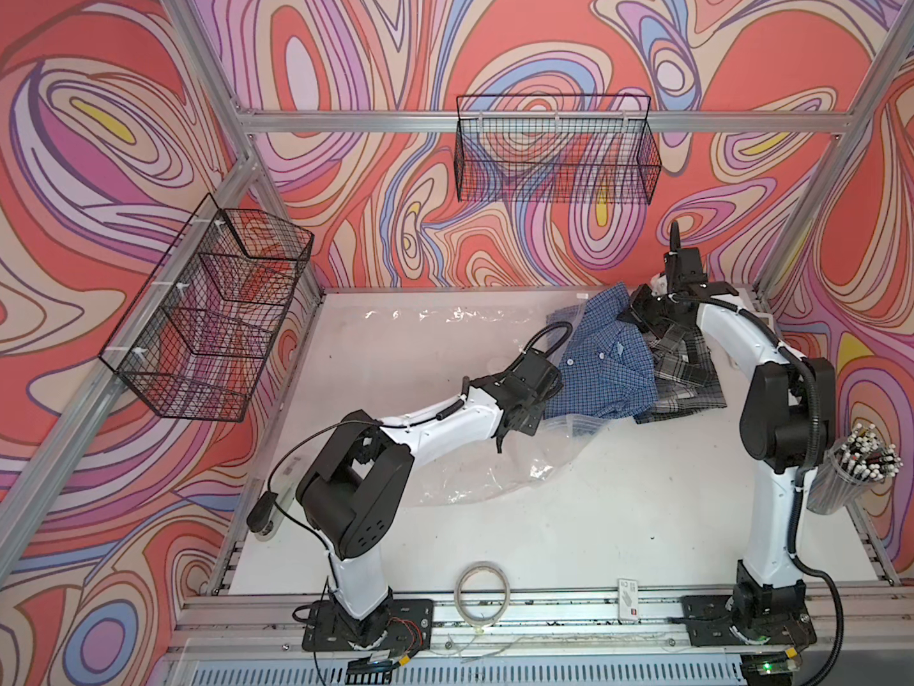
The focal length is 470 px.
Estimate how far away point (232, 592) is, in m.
0.79
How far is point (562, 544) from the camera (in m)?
0.82
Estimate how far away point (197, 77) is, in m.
0.82
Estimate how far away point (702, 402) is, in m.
0.99
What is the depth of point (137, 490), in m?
0.69
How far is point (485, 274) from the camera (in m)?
1.23
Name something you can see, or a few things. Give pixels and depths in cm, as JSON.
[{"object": "coiled white cable", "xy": [478, 622], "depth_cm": 74.2}, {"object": "cup of pens", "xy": [865, 457], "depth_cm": 75.9}]
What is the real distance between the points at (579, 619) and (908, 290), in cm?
77.8
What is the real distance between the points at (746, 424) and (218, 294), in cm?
87.3
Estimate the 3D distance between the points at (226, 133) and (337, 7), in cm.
32.4
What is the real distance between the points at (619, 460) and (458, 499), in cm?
32.1
